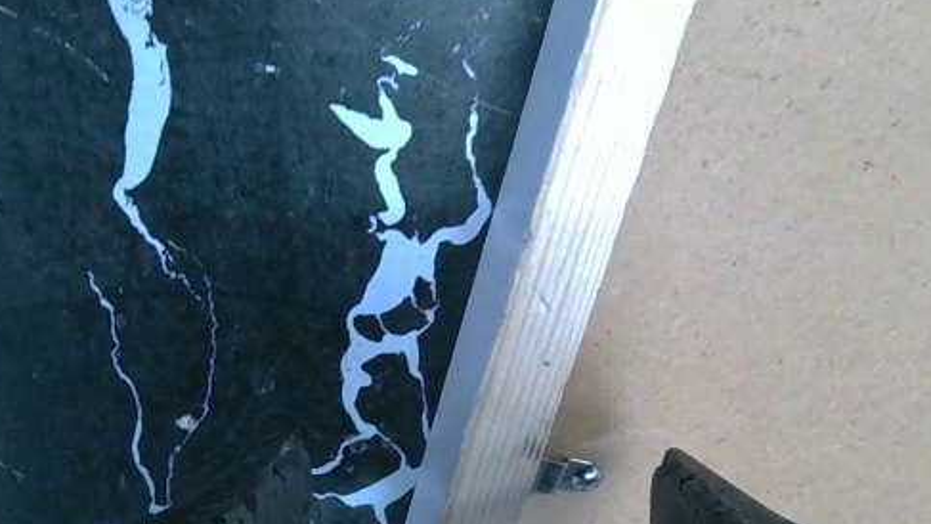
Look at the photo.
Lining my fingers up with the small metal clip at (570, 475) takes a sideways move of 1.8 centimeters to the right.
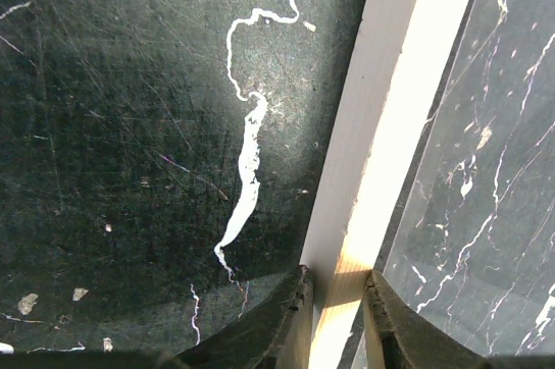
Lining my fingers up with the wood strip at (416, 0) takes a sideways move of 2.0 centimeters to the right.
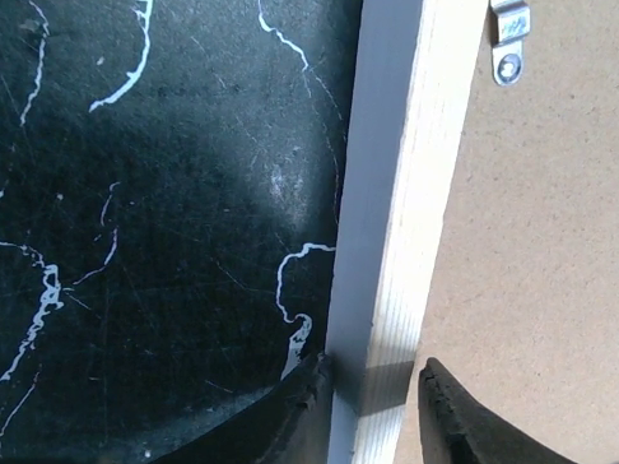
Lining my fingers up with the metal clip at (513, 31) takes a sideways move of 3.0 centimeters to the right.
